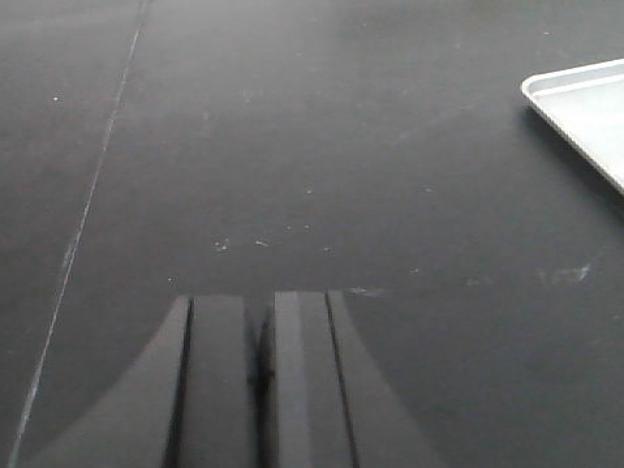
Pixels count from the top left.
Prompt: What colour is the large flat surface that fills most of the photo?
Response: The surface is a dark grey, close to black.

Prompt: In this picture, how far from the camera is the surface at x=610, y=348? No need to be exact. Tell me briefly.
Response: Maybe 10 inches.

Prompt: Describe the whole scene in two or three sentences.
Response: A dark, scuffed surface fills most of the view, with small pale specks scattered over it and a thin light line running down the left side. Part of a pale metallic tray with a raised rim shows at the upper right edge. The grey jaws of a gripper reach in from the bottom.

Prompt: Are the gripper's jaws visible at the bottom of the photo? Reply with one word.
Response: Yes

